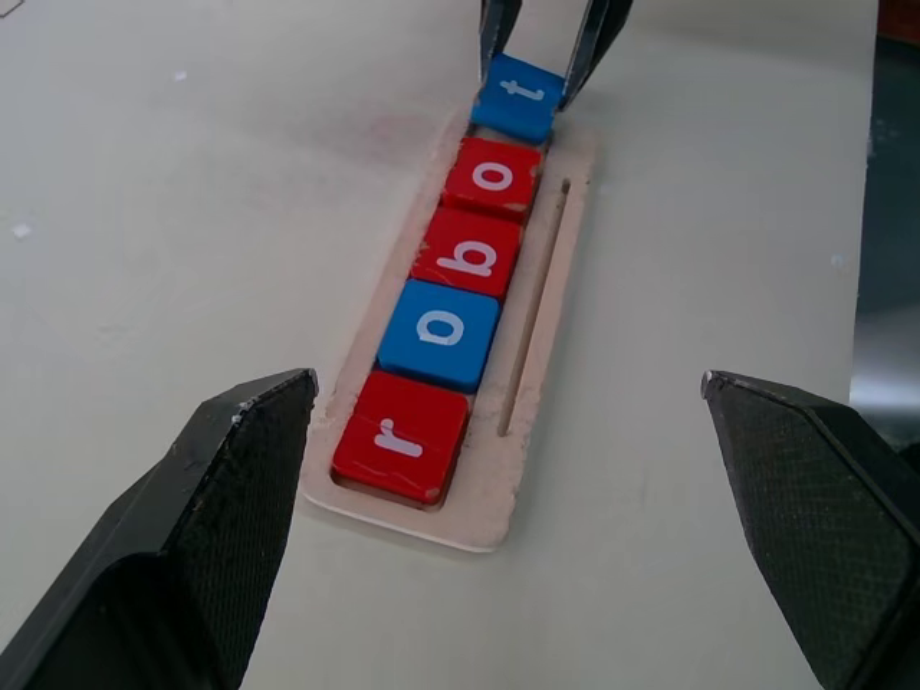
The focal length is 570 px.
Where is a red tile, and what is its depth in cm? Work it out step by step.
Location: (400, 442)
Opposite edges: (384, 489), (419, 382)
Size in the image = √((419 - 384)² + (489 - 382)²) = 113 px
Actual size ≈ 3.1 cm
Distance from the camera = focal length · actual size / size in the image = 570 · 3.1 / 113 = 15.6 cm
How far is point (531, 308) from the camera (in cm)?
18.2
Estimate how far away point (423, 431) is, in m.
0.15
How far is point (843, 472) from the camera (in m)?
0.07
